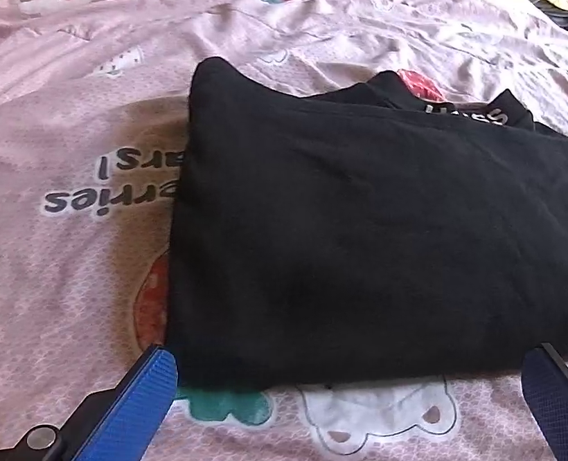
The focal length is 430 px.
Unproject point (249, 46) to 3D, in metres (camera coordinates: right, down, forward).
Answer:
(-0.038, -0.181, 0.394)

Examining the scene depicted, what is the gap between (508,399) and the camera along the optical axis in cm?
18.3

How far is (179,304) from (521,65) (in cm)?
53.5

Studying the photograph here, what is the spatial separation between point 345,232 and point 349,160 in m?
0.061

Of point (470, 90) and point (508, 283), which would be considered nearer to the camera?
point (508, 283)

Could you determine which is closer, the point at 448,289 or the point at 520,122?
the point at 448,289

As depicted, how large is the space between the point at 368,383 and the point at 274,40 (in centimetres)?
35.1

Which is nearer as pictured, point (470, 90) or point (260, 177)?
point (260, 177)

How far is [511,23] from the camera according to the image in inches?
23.15

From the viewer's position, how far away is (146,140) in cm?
28.3

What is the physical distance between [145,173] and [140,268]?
74 mm

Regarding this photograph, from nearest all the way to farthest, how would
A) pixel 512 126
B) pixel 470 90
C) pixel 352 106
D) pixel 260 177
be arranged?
pixel 260 177 → pixel 352 106 → pixel 512 126 → pixel 470 90

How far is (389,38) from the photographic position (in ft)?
1.481

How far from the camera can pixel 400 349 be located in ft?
0.606

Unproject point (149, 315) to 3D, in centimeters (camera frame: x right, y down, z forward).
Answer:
(-6.8, 4.2, 20.4)

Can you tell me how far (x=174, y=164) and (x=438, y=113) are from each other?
216 mm

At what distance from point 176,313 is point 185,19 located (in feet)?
1.157

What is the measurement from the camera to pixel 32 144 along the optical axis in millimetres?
268

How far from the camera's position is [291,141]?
264mm

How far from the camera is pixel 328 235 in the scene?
0.703 ft

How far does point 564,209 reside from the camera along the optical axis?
10.01 inches

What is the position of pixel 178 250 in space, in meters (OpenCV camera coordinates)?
(-0.051, 0.009, 0.202)

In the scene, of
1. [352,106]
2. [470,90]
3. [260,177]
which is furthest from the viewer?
[470,90]
